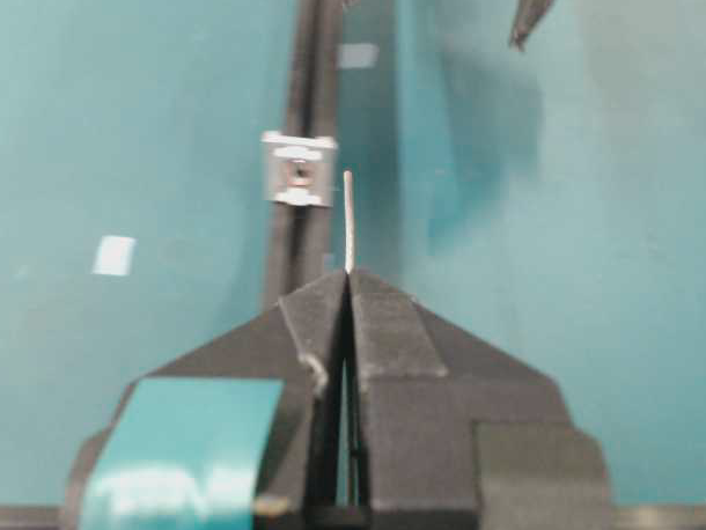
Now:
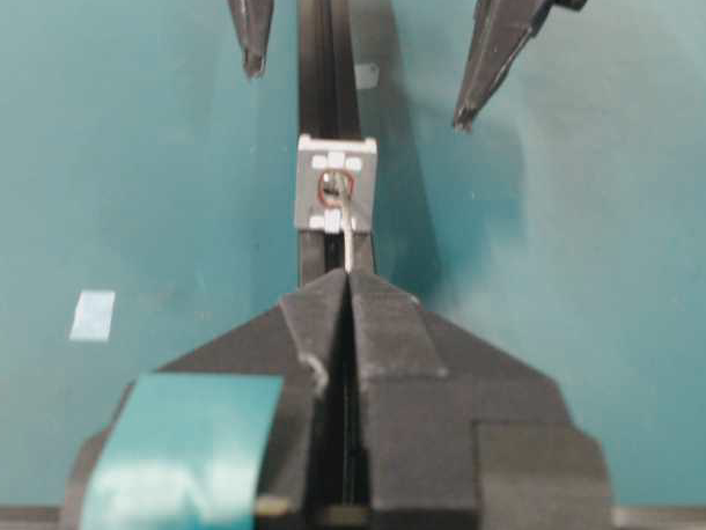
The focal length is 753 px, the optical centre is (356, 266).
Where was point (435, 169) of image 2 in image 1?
[410, 147]
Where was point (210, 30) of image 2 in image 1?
[231, 6]
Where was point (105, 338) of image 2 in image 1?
[120, 277]
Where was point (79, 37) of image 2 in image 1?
[116, 8]
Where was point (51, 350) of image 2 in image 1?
[77, 283]
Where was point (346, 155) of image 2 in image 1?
[307, 149]
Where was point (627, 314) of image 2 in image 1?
[551, 284]
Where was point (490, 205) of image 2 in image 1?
[452, 182]
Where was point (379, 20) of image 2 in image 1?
[383, 0]
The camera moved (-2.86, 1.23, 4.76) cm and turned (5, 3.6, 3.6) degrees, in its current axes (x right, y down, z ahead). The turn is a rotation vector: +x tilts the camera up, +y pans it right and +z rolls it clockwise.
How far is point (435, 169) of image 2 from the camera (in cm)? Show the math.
In image 1: (410, 147)
Lens distortion: small
Without the rotation = (410, 147) rotated by (-5, -3.6, -3.6) degrees = (357, 212)
Disparity in x = 357 − 435 = -78 px
Pixels from centre = 357 − 356 = 1 px
Depth = (focal length × move right − pixels from centre × move ahead) ÷ disparity = (753 × (-2.86) − 1 × 4.76) ÷ (-78) = (-2153.58 − 4.76) ÷ (-78) = -2158.34 ÷ (-78) = 27.7 cm
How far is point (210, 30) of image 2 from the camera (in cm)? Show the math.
In image 1: (231, 6)
Lens distortion: small
Without the rotation = (231, 6) rotated by (-5, -3.6, -3.6) degrees = (172, 84)
Disparity in y = 84 − 30 = 54 px
Pixels from centre = 84 − 266 = -182 px
Depth = (focal length × move down − pixels from centre × move ahead) ÷ disparity = (753 × 1.23 − (-182) × 4.76) ÷ 54 = (926.19 − (-866.32)) ÷ 54 = 1792.51 ÷ 54 = 33.2 cm
